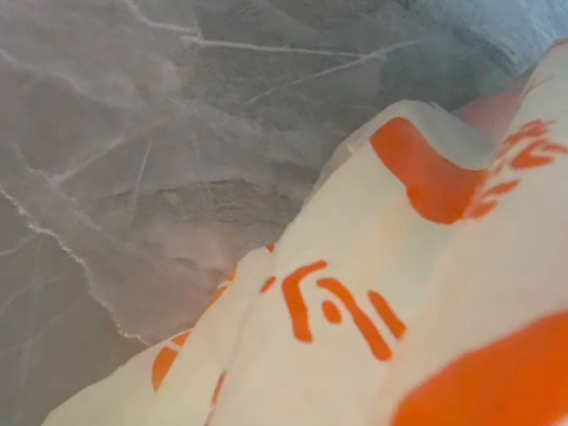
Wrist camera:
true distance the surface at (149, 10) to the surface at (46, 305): 4 inches
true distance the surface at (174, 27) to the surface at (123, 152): 2 inches
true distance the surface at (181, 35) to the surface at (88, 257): 3 inches
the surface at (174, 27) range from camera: 8 inches
